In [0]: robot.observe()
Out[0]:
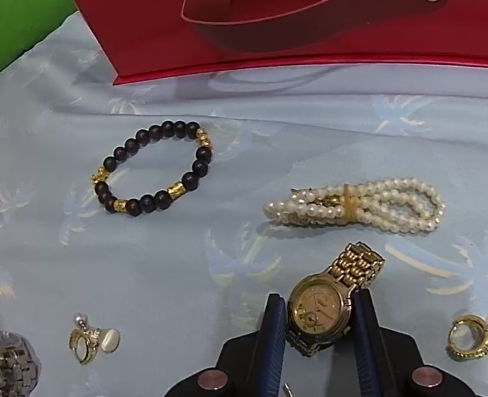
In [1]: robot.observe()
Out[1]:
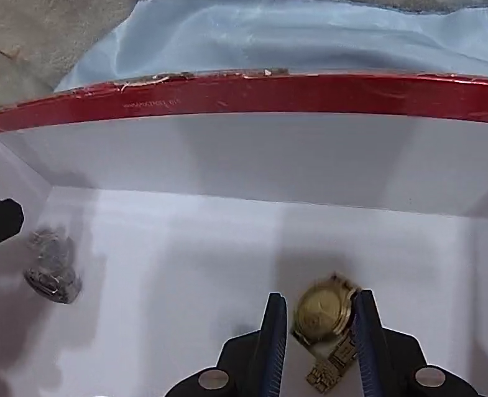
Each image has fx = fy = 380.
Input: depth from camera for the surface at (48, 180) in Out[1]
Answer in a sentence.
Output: Looking through the camera, the surface at (48, 180) in Out[1] is about 27.2 centimeters away.
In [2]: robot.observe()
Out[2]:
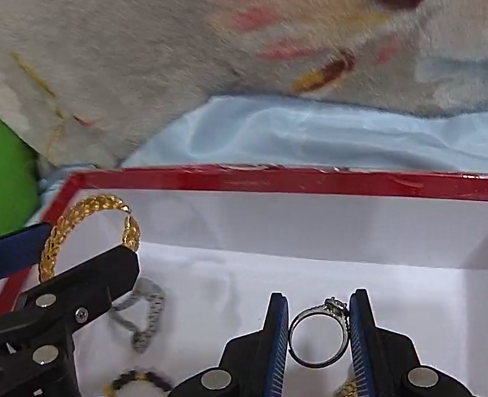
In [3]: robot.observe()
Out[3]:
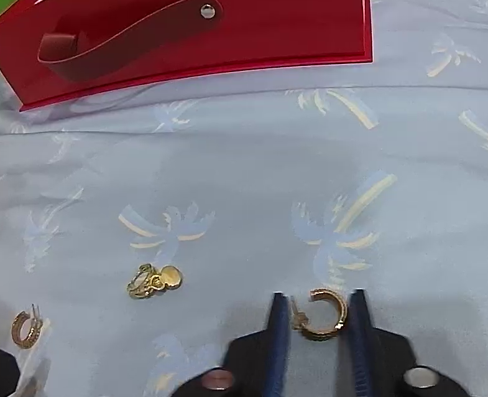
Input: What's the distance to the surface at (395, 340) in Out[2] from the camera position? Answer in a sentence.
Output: In camera coordinates, the surface at (395, 340) in Out[2] has a depth of 8.8 centimeters.
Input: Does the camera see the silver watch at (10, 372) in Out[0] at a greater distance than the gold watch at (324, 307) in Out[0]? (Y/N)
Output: Y
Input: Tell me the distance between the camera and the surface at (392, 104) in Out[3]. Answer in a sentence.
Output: The distance between the lens and the surface at (392, 104) in Out[3] is 18.9 centimeters.
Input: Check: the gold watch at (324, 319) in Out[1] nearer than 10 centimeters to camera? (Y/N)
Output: N
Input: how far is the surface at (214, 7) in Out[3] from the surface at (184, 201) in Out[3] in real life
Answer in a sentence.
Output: Between the surface at (184, 201) in Out[3] and the surface at (214, 7) in Out[3], the distance is 12.6 centimeters.
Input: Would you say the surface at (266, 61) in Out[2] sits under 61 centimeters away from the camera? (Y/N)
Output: Y
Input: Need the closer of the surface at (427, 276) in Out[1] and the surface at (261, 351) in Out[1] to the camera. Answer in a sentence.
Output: Of the surface at (427, 276) in Out[1] and the surface at (261, 351) in Out[1], the shallower in depth is the surface at (261, 351) in Out[1].
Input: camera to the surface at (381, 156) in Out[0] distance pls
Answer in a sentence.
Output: The surface at (381, 156) in Out[0] is at a depth of 15.8 centimeters.
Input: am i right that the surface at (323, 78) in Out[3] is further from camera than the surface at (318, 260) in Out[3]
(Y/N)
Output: Y
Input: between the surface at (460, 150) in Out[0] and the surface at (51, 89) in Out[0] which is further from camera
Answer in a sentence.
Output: When the surface at (460, 150) in Out[0] and the surface at (51, 89) in Out[0] are compared by camera distance, the farther is the surface at (51, 89) in Out[0].
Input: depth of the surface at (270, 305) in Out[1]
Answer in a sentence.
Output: The depth of the surface at (270, 305) in Out[1] is 11.4 centimeters.
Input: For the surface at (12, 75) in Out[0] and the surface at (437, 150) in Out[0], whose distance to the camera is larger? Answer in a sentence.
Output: Between the surface at (12, 75) in Out[0] and the surface at (437, 150) in Out[0], the greater distance from the camera belongs to the surface at (12, 75) in Out[0].
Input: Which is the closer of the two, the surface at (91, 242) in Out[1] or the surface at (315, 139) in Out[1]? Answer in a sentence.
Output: Weighing the surface at (91, 242) in Out[1] against the surface at (315, 139) in Out[1] for camera distance, the nearer is the surface at (315, 139) in Out[1].
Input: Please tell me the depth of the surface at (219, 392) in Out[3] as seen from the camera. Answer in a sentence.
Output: From the lens, the surface at (219, 392) in Out[3] is about 7.4 centimeters away.
